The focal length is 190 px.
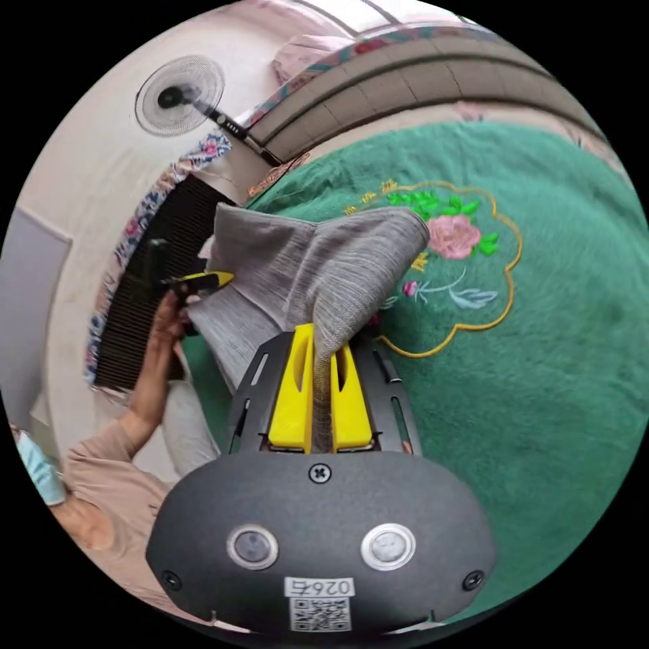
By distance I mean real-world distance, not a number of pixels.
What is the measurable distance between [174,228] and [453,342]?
1.755 m

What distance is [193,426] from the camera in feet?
1.513

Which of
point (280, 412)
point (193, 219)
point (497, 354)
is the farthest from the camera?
point (193, 219)

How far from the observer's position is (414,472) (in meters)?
0.043

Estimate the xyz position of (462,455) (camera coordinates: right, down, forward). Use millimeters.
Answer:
(153, 142, 157)

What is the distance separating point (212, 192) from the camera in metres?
1.154

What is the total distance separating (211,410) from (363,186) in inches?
28.68

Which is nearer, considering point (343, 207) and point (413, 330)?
point (413, 330)

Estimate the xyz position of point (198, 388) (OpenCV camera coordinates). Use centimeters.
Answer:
(-45.7, 20.4, 56.8)

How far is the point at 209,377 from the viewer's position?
0.529 metres

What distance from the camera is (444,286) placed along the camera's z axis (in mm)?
228

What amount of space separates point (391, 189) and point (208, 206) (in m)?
1.554

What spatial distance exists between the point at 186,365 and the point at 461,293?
99.5 centimetres

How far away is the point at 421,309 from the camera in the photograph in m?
0.242

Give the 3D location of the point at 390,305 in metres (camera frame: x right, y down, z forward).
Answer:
(0.092, -0.036, 0.270)

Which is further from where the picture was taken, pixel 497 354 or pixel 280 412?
pixel 497 354

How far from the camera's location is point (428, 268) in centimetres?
24.8

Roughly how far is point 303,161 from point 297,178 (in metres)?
0.307

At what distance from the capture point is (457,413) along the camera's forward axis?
0.586 ft

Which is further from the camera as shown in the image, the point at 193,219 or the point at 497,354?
the point at 193,219

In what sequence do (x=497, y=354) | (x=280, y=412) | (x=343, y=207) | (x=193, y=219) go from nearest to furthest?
(x=280, y=412) < (x=497, y=354) < (x=343, y=207) < (x=193, y=219)

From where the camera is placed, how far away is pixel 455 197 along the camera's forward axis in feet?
0.772

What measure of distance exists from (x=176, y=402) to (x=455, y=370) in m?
0.725
